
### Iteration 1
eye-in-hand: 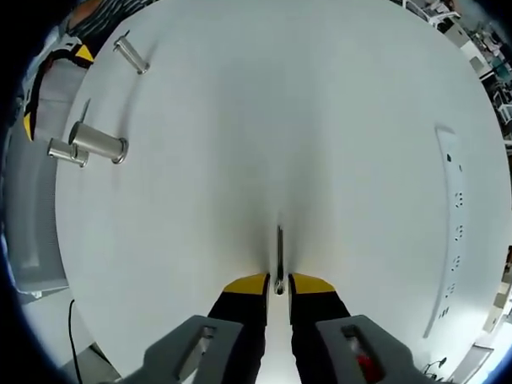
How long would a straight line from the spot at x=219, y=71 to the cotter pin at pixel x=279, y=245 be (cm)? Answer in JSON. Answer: {"answer_cm": 16}
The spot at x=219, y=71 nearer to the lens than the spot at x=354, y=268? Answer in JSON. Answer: {"answer": false}
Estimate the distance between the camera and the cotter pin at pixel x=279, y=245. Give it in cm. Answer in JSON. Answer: {"answer_cm": 12}
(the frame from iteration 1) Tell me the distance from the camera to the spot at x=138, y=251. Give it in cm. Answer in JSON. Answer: {"answer_cm": 13}

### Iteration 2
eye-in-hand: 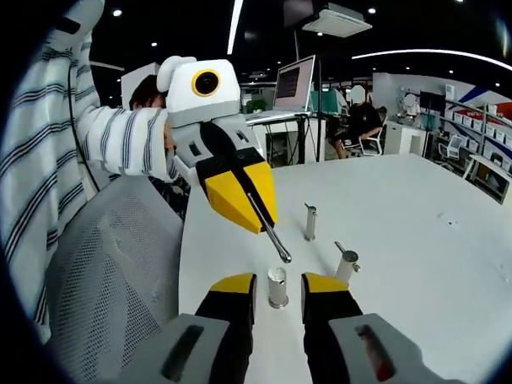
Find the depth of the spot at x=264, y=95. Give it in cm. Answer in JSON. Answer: {"answer_cm": 495}
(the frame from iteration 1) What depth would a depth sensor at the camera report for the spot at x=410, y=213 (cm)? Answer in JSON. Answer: {"answer_cm": 12}
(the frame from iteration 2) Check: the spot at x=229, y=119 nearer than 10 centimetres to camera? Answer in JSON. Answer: {"answer": false}

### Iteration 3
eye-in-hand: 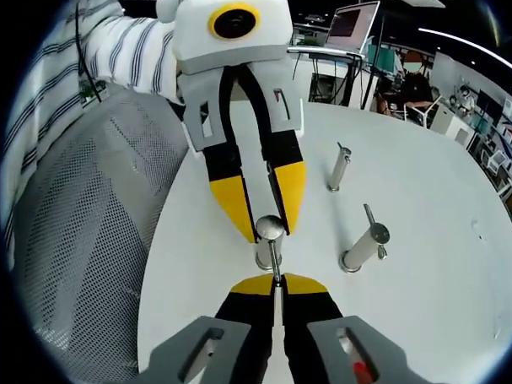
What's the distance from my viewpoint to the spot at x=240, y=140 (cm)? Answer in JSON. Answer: {"answer_cm": 31}
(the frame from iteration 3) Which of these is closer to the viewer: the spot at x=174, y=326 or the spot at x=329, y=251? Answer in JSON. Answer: {"answer": "spot at x=174, y=326"}
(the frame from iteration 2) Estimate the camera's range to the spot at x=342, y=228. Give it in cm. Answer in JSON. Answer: {"answer_cm": 30}
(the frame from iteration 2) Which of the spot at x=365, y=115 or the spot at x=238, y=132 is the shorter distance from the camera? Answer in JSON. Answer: {"answer": "spot at x=238, y=132"}
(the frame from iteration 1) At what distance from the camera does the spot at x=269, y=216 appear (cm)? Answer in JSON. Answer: {"answer_cm": 12}
